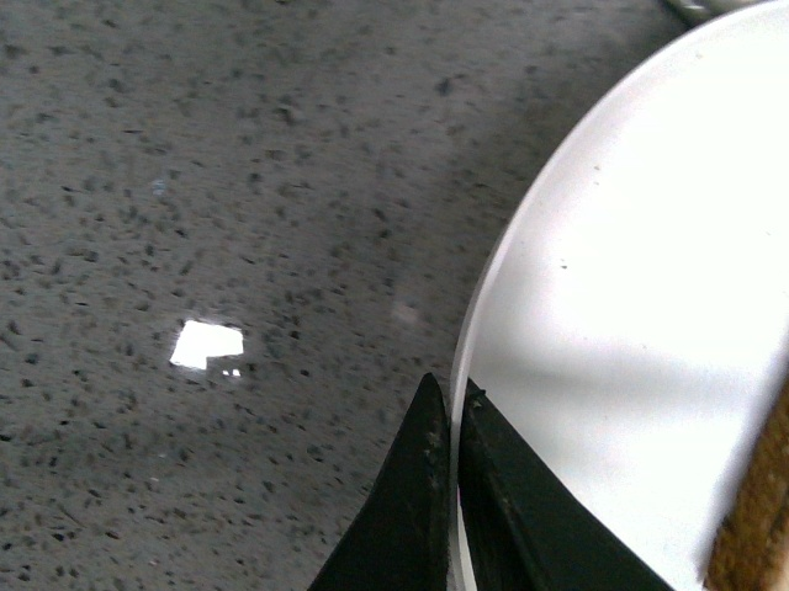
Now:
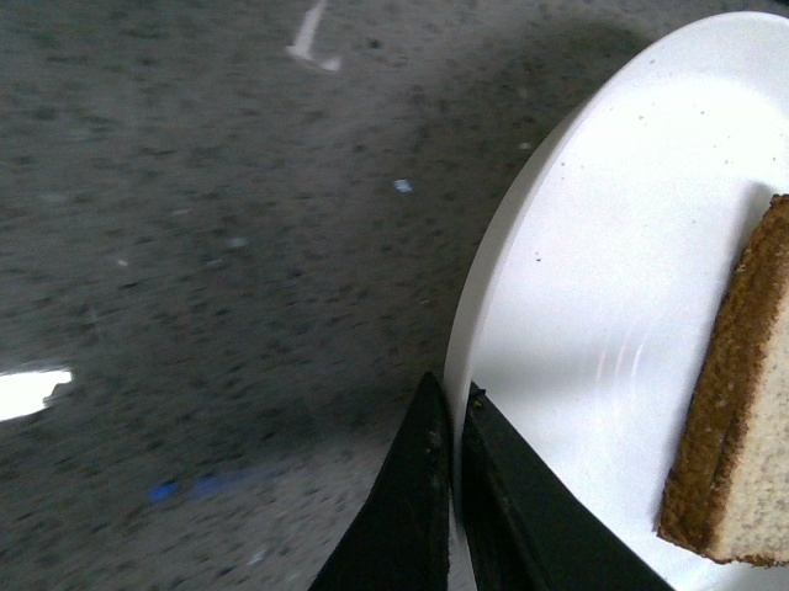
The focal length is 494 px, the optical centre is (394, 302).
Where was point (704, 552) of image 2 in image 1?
out of view
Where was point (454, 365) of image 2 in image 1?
moved
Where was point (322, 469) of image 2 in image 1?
out of view
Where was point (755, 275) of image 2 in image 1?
out of view
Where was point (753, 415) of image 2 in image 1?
out of view
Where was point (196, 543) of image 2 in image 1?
out of view
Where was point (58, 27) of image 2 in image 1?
out of view
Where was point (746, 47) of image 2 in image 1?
out of view
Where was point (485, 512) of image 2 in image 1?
on the gripper
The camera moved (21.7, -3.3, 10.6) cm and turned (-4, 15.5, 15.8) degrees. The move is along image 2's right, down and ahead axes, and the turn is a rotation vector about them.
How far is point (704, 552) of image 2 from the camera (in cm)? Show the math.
Match in image 1: out of view, so can't triangulate
Estimated depth ≈ 13.7 cm
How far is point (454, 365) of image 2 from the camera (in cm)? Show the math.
Match in image 1: it moved, so can't triangulate
Estimated depth ≈ 8.9 cm
